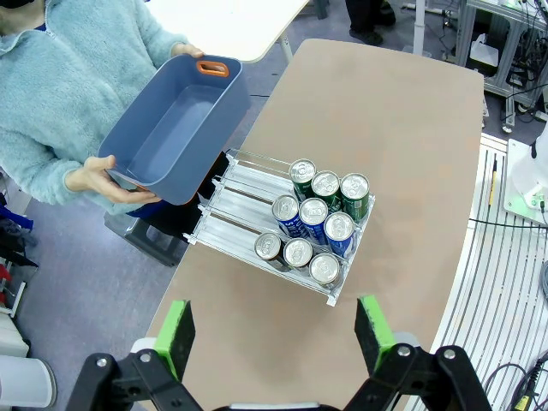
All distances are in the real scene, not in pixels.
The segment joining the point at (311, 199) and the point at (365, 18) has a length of 207.7 cm.
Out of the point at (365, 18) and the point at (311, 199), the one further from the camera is the point at (365, 18).
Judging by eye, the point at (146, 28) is 63.3 cm from the camera.
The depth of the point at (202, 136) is 48.5 cm.
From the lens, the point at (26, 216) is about 234.9 cm away.
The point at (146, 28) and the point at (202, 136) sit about 41.6 cm from each other.
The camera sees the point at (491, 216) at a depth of 69.4 cm.
